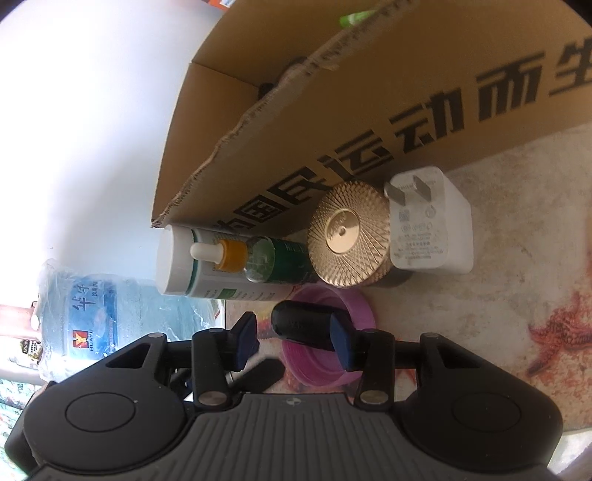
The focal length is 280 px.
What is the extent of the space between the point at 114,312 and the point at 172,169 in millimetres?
391

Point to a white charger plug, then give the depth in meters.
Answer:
[429, 222], 0.101 meters

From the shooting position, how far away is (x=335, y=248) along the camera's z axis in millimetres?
142

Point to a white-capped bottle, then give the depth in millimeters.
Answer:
(207, 266), 177 millimeters

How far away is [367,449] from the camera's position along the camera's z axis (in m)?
0.042

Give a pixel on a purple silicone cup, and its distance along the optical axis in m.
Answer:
(314,363), 0.164 m

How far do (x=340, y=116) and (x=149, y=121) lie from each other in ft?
3.001

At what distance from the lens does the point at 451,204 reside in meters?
0.100

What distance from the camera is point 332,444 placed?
4.4 centimetres

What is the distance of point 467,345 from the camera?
0.389 ft

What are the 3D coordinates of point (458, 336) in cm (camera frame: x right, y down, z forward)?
(8.7, 4.5, 12.4)

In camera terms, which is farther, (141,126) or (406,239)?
(141,126)

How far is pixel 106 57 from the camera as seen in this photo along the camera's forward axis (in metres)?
0.625

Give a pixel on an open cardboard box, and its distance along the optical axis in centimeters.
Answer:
[332, 111], 9.0 centimeters

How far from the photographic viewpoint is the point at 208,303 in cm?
58.9

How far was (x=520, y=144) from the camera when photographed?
101mm

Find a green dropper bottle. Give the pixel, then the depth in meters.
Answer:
(251, 259), 0.172 meters

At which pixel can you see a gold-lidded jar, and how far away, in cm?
[347,233], 13.7 cm

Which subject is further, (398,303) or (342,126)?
(398,303)

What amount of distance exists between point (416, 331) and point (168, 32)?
4.268 ft

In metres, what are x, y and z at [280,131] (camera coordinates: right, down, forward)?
(-0.006, -0.047, 0.100)

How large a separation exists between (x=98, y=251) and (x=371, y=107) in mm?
796

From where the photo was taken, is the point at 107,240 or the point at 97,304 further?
the point at 107,240
